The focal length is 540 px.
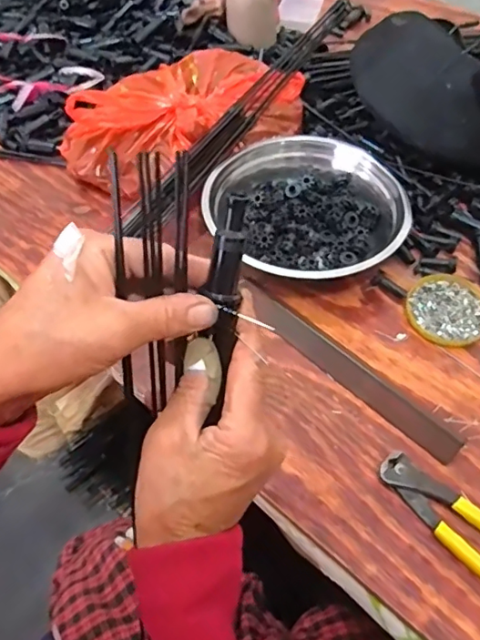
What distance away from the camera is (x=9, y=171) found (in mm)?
723

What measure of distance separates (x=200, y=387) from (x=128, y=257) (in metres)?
0.09

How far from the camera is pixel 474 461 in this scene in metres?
0.47

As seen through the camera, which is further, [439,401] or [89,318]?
[439,401]

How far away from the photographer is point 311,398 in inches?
20.05

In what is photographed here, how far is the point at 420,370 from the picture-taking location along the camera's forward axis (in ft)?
1.73

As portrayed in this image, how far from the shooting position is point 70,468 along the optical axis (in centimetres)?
125.3

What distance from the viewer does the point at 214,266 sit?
310 millimetres

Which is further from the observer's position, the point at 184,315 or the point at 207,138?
the point at 207,138

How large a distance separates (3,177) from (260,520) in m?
0.60

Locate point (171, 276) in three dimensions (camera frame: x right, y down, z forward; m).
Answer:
(-0.039, -0.025, 0.310)

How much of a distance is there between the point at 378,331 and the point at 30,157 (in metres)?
0.52

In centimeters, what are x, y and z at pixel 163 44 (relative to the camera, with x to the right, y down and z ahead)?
(-12.3, -44.3, 84.3)

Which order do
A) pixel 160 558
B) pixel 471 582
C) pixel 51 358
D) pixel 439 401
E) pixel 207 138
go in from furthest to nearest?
pixel 207 138 → pixel 439 401 → pixel 471 582 → pixel 160 558 → pixel 51 358

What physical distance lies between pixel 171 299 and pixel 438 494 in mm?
294

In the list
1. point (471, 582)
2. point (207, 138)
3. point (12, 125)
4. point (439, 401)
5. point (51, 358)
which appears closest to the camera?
point (51, 358)

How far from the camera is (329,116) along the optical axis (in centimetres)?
74.1

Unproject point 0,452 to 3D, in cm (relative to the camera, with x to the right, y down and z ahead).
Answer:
(-12.8, 7.1, 29.7)

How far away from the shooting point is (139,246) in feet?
0.96

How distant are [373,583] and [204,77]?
58.6cm

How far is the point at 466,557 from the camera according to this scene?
0.42 meters

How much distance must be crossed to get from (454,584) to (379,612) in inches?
2.48
